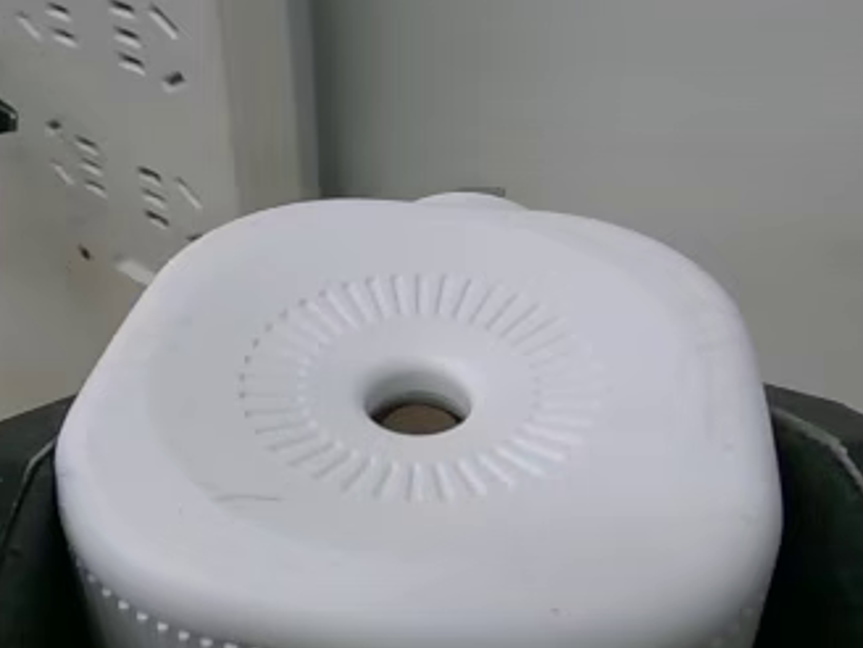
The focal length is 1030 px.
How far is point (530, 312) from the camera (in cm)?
9.5
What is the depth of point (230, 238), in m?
0.11
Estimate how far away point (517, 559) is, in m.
0.07
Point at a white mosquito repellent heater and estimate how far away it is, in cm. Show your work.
Location: (419, 496)
Opposite edges: (58, 472), (747, 644)
Apparent size = sqrt((747 - 58)^2 + (644 - 472)^2) = 710 px
Actual size ≈ 5.1 cm
Distance from the camera = focal length * actual size / apparent size = 1030 * 5.1 / 710 = 7.4 cm
